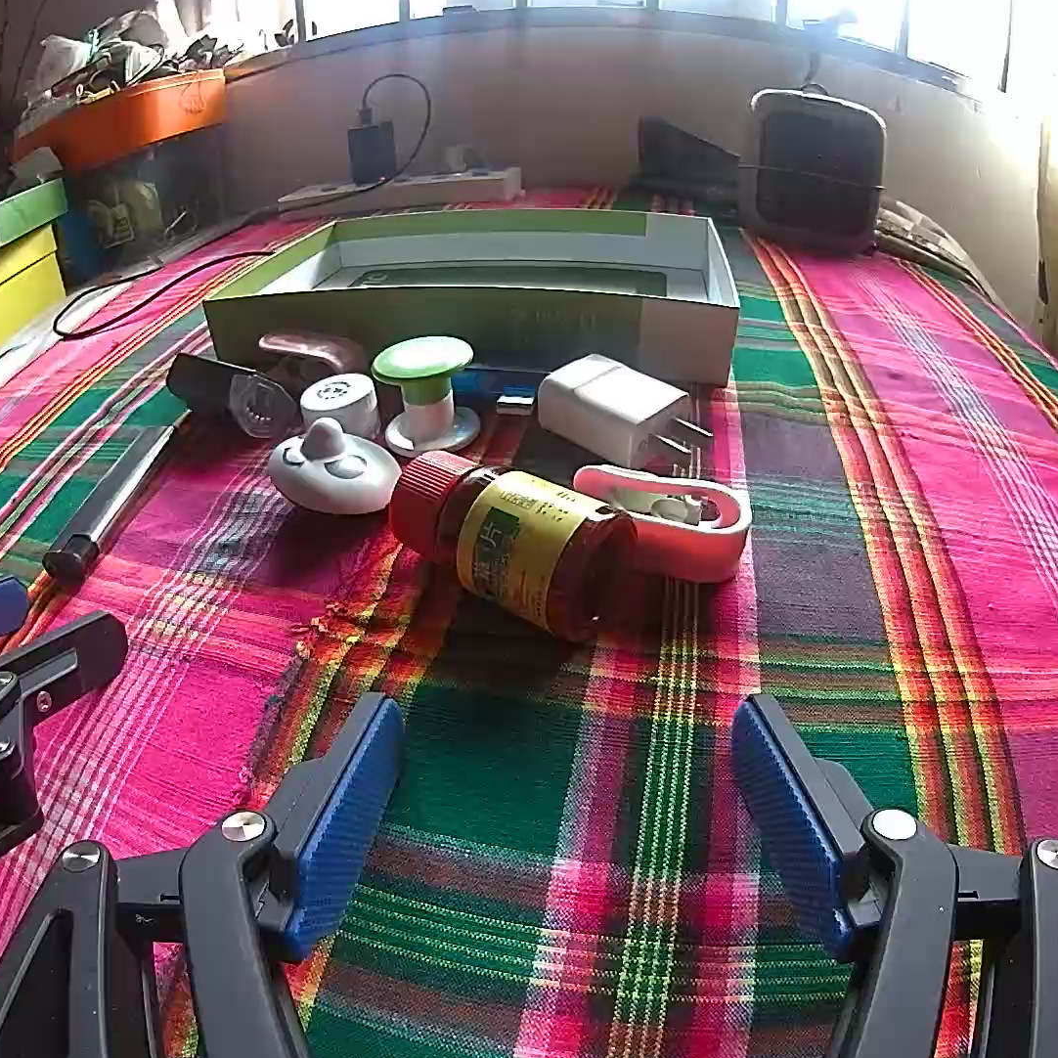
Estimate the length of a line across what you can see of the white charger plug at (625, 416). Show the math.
Physical span ≈ 5.5 cm
Endpoints: (544, 381), (692, 446)
Apparent span = √((692 - 544)² + (446 - 381)²) = 162 px
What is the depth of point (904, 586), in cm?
15.3
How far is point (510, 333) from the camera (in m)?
0.23
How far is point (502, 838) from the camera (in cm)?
10.6
